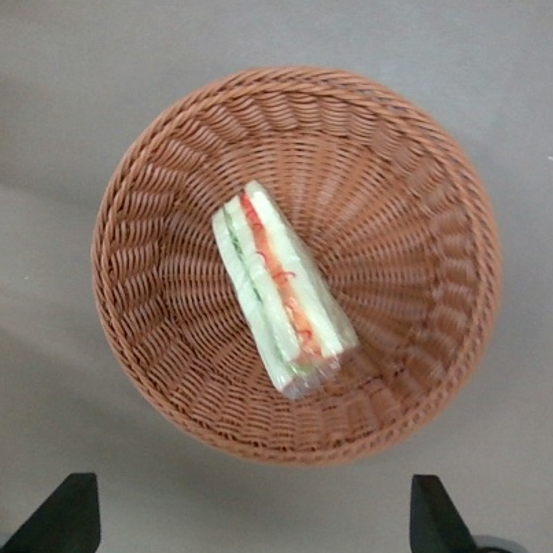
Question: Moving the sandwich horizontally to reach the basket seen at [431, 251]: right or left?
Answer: Right

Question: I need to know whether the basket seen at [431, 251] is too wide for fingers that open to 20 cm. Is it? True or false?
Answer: True

